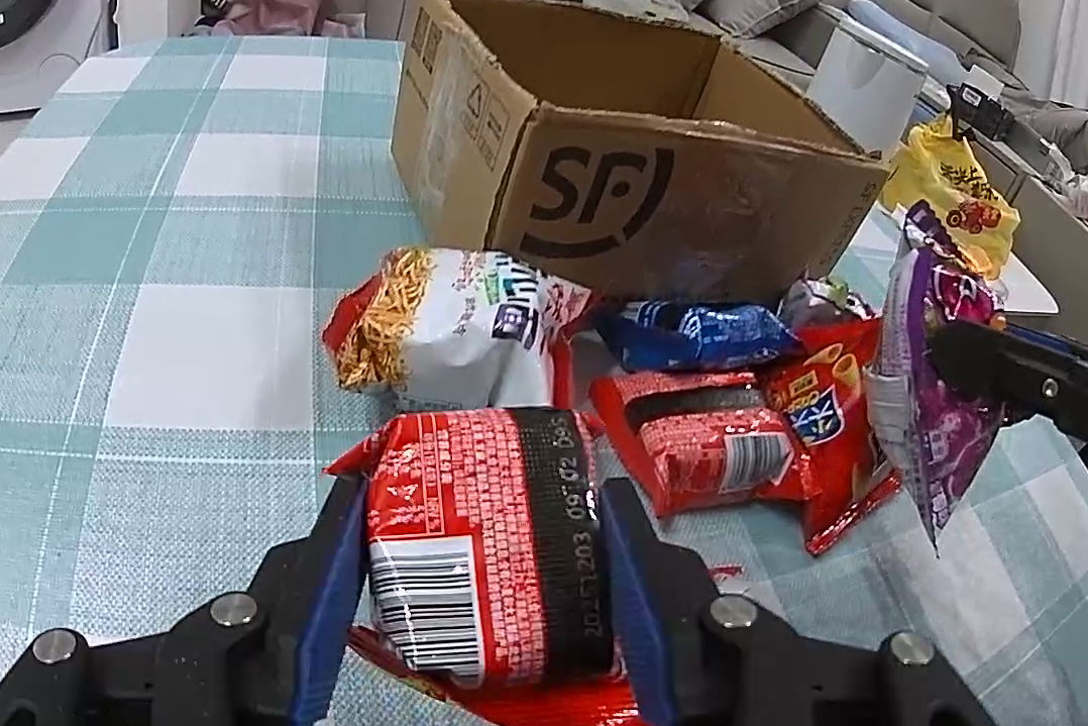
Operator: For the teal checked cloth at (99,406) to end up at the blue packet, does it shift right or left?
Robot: right
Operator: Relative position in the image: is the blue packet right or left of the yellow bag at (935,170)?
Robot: left
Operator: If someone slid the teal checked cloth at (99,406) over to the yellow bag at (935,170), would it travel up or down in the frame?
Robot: up
